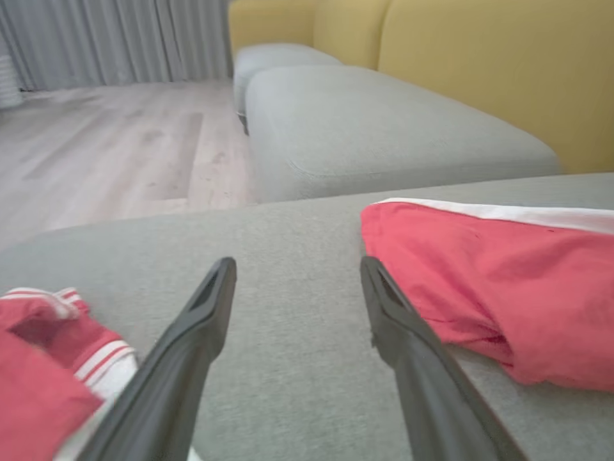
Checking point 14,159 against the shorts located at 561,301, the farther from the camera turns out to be point 14,159.
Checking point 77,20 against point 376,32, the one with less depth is point 376,32.
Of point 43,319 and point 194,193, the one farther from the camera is point 194,193.
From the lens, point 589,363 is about 0.5 feet away.
